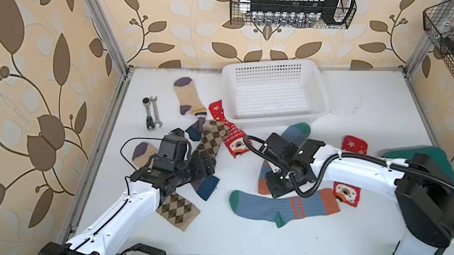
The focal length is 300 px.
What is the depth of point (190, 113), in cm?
107.1
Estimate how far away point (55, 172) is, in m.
0.846
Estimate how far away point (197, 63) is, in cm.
124.2
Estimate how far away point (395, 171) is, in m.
0.498
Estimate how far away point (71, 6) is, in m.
0.931
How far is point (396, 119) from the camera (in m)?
1.078
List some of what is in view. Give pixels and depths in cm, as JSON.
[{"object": "white plastic basket", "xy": [255, 94], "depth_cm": 115.2}, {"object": "green handled ratchet wrench", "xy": [150, 124], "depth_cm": 104.9}, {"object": "black socket set holder", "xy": [336, 4], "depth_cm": 85.3}, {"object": "silver wrench", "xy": [153, 99], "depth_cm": 113.0}]
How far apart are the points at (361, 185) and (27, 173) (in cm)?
78.0
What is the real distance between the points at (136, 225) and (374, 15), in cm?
99.3
